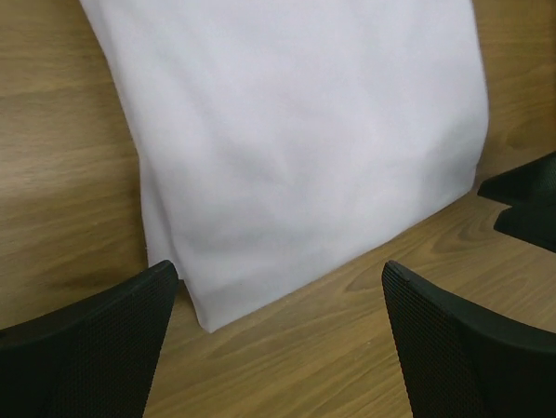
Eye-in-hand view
side shift to align with the white cloth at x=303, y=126: Right 1.2 cm.
the white cloth forward distance from tips along the gripper's axis: 8.2 cm.
